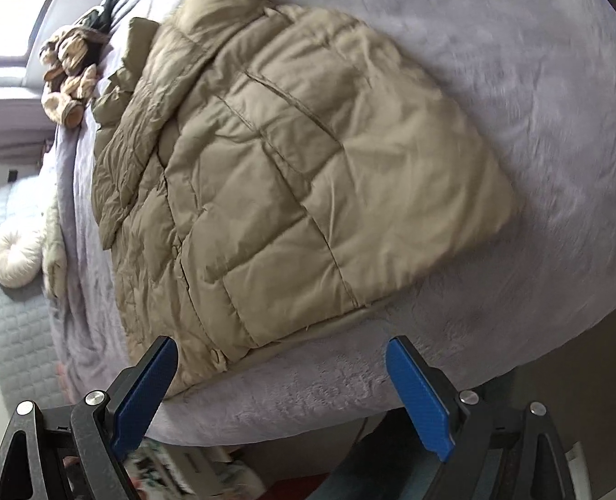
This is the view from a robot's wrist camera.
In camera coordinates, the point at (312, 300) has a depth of 187 millimeters.
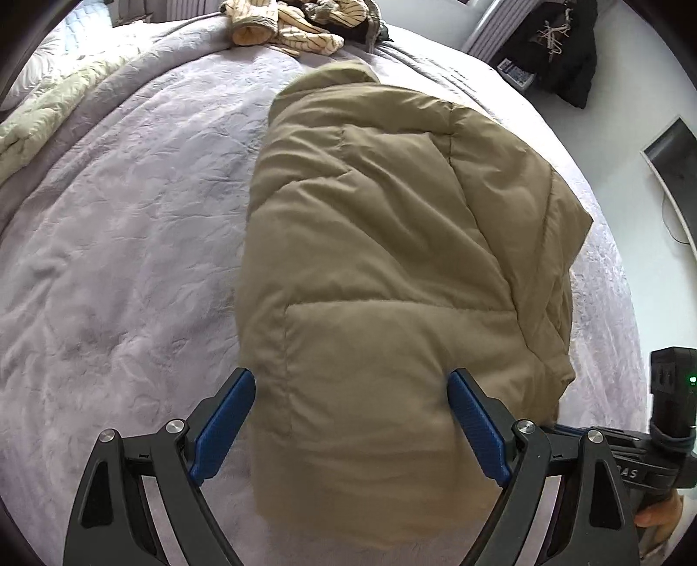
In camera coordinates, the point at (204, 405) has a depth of 84 millimeters.
